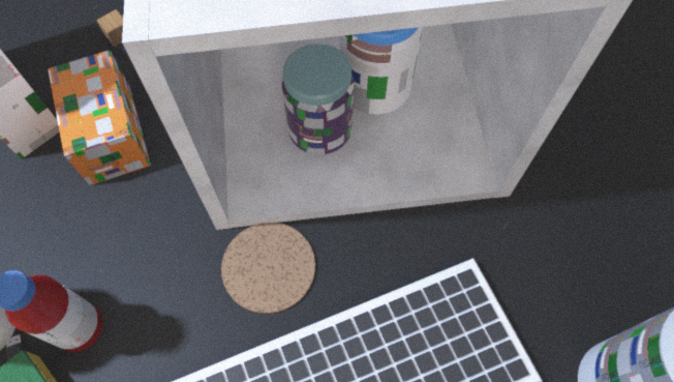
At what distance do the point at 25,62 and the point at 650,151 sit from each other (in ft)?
2.540

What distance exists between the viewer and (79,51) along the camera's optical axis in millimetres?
727

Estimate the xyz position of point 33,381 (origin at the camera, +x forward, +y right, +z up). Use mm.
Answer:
(514, -281, -176)

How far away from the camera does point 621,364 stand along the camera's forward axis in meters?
0.465

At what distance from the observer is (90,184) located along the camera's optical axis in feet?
2.095

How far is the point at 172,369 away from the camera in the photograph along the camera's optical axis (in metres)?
0.551

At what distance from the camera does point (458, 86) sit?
0.680 m

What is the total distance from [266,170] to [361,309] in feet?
0.611

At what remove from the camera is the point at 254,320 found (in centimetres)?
57.3

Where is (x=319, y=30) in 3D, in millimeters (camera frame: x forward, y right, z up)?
(358, -11, 102)

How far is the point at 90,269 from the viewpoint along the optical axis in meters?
0.596

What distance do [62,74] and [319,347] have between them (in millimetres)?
413

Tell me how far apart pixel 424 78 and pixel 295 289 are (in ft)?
0.977

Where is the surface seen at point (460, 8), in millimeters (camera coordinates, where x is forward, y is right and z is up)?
(358, 77, 114)

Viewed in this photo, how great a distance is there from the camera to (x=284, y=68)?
55.5cm

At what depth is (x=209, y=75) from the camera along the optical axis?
1.913ft
